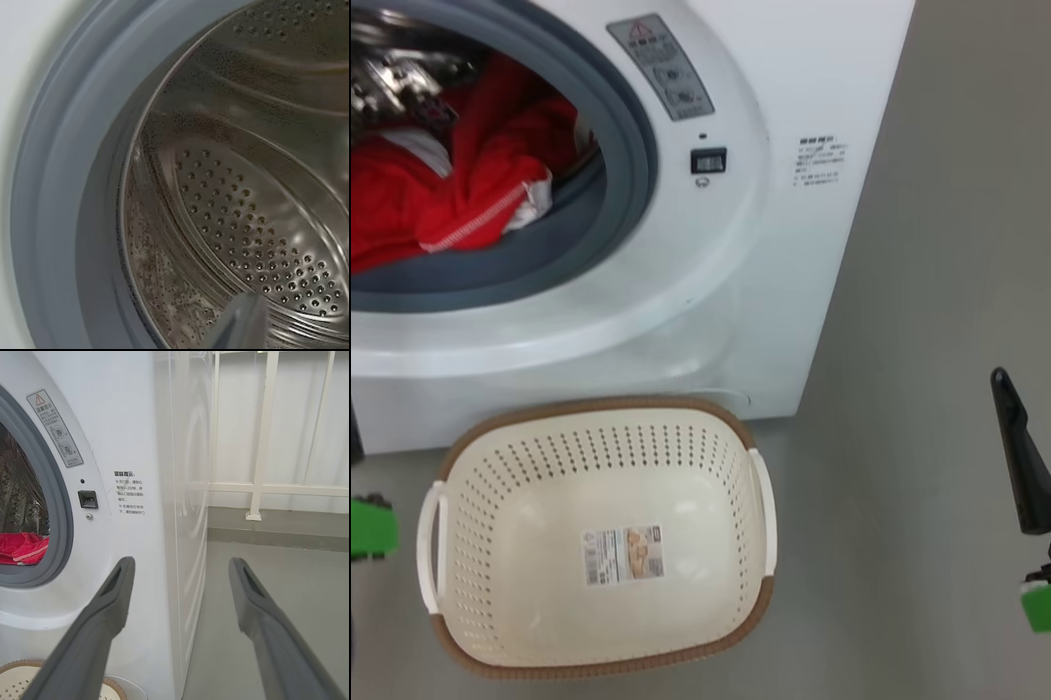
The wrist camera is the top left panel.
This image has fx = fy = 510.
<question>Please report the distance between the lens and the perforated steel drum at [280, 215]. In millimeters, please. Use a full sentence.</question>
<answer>Looking through the camera, the perforated steel drum at [280, 215] is about 570 millimeters away.</answer>
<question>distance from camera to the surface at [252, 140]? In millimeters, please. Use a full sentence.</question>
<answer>From where the picture was taken, the surface at [252, 140] is about 550 millimeters away.</answer>
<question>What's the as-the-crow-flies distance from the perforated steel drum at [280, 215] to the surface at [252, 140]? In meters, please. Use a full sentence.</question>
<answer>The distance from the perforated steel drum at [280, 215] to the surface at [252, 140] is 0.091 meters.</answer>
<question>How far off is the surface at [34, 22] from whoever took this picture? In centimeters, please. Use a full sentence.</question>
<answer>The range from the camera to the surface at [34, 22] is 21.3 centimeters.</answer>
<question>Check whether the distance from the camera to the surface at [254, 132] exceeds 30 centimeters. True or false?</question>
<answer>true</answer>
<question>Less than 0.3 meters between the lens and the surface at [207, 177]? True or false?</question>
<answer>false</answer>
